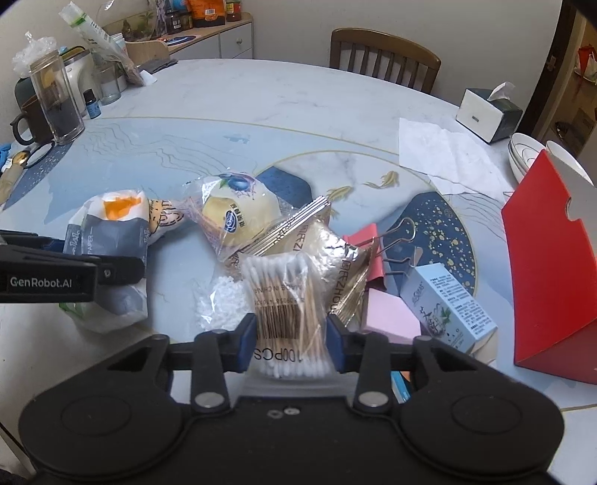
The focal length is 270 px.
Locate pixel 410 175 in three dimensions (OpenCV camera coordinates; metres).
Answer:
(0.142, -0.095, 0.303)

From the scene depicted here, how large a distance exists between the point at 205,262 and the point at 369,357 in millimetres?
177

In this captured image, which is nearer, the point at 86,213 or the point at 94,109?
the point at 86,213

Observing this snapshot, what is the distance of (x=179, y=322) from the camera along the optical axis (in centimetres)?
19.3

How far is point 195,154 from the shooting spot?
12.20 inches

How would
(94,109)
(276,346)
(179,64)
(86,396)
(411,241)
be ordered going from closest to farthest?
1. (86,396)
2. (276,346)
3. (411,241)
4. (94,109)
5. (179,64)

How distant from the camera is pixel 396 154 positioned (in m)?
0.326

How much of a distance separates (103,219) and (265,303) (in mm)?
137

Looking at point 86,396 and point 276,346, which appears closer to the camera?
point 86,396

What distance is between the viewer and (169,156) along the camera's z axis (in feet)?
1.013

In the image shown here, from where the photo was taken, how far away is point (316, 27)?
86.9 centimetres

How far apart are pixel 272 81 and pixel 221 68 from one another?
0.154 metres

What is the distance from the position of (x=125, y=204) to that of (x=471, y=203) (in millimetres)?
363

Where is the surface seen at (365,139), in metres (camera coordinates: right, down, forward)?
(0.098, -0.155, 0.341)

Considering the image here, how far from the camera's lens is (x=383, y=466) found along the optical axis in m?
0.037

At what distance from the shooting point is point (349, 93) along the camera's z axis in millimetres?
429

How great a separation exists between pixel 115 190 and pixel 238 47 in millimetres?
990

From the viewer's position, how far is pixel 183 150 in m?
0.314

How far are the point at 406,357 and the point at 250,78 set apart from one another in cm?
54.5

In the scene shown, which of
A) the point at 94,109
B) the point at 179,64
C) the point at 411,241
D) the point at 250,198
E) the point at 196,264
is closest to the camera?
the point at 250,198

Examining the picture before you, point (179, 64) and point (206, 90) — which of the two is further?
point (179, 64)

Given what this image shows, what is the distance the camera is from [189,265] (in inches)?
8.73

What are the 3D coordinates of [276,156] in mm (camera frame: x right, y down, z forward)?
(-18, -114, 308)
